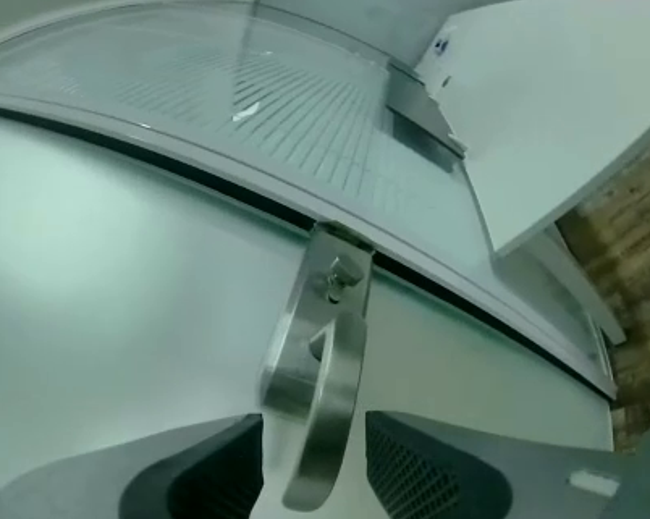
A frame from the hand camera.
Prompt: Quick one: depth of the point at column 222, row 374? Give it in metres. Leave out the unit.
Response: 0.155

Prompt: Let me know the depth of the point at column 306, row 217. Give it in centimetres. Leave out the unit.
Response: 24.6

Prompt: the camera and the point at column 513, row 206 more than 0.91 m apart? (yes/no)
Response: no

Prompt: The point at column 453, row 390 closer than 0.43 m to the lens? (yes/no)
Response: yes

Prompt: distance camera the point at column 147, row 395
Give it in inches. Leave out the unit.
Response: 4.9

